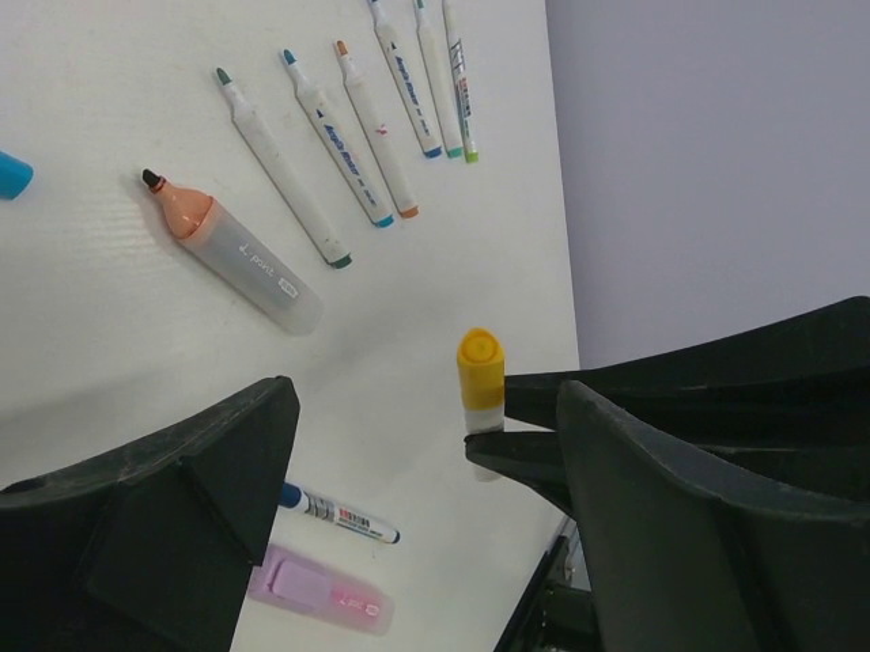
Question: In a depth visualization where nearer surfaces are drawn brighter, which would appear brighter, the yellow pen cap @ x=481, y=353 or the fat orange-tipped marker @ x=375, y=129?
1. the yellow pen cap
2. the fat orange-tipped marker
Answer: 1.

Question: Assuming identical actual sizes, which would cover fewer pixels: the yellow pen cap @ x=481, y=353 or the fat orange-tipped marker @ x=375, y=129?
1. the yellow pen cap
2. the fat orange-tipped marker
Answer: 2.

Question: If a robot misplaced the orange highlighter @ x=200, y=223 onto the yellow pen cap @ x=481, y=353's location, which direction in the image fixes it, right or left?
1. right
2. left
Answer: 2.

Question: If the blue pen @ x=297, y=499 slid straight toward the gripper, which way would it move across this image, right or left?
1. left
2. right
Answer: 2.

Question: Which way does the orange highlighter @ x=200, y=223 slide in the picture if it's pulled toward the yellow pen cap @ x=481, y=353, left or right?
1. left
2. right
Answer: 2.

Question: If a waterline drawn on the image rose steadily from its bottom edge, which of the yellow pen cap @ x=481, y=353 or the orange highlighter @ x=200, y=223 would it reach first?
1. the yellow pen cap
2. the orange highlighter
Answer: 1.

